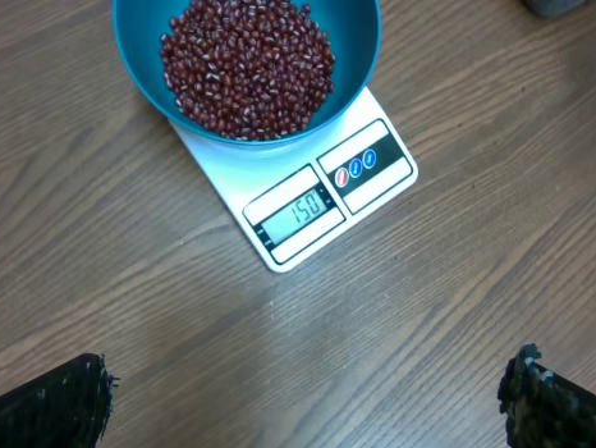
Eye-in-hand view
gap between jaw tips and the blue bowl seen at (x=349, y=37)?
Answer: approximately 276mm
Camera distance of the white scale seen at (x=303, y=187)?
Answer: approximately 335mm
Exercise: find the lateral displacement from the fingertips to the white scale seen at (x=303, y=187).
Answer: left: 7mm
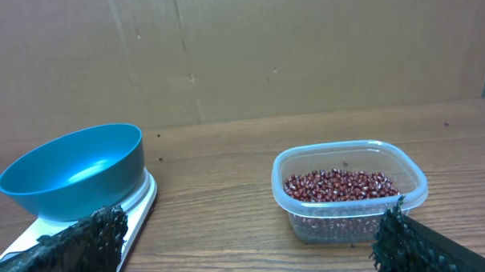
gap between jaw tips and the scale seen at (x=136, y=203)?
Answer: approximately 314mm
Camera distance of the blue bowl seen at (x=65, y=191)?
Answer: approximately 280mm
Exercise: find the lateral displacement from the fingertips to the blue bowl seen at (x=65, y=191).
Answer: left: 206mm
